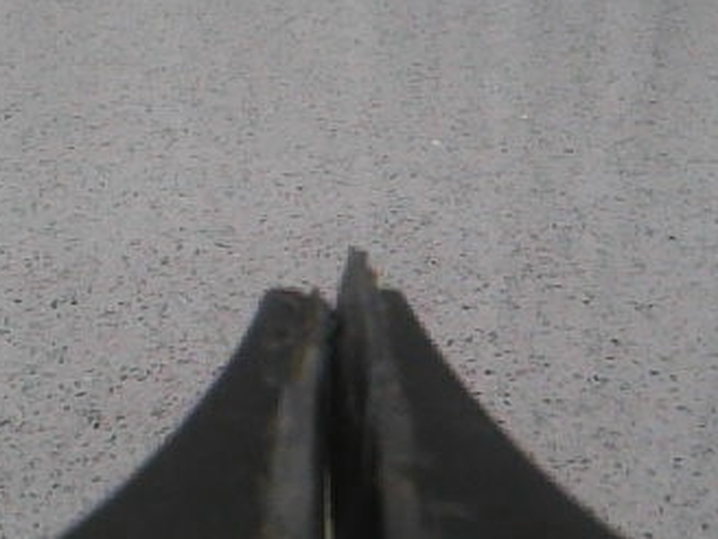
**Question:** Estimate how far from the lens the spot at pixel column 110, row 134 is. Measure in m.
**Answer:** 0.494

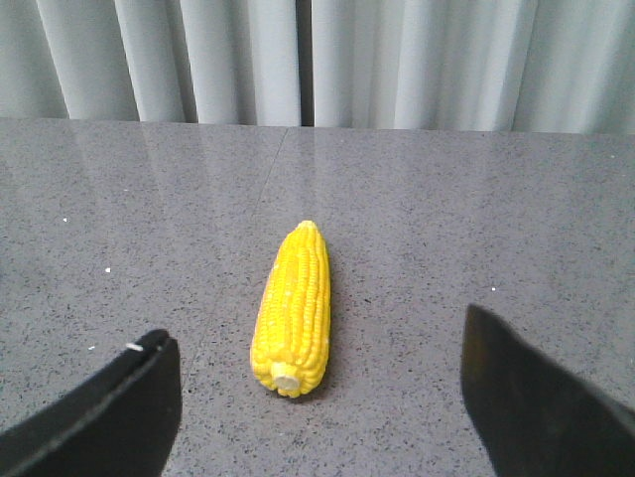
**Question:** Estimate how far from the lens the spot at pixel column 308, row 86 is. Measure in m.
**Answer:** 0.699

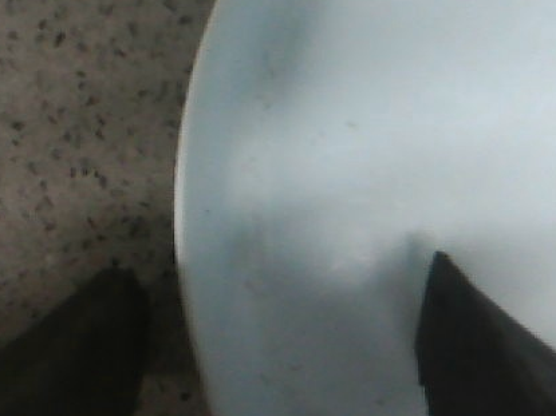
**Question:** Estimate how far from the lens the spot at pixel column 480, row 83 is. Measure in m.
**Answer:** 0.129

